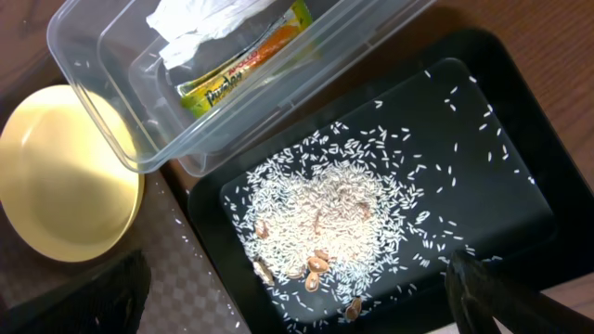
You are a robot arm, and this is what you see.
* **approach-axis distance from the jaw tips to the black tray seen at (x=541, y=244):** 11.6 cm.
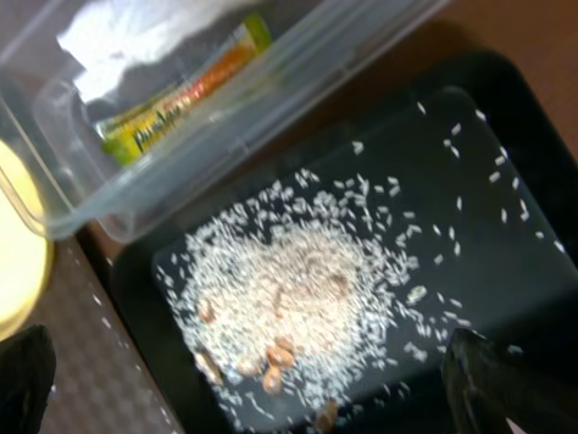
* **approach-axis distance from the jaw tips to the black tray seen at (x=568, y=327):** 11.5 cm.
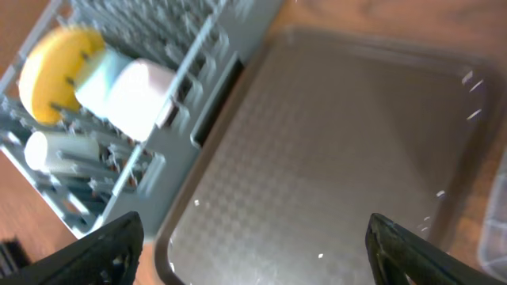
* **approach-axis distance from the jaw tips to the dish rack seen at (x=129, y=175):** 19.2 cm.
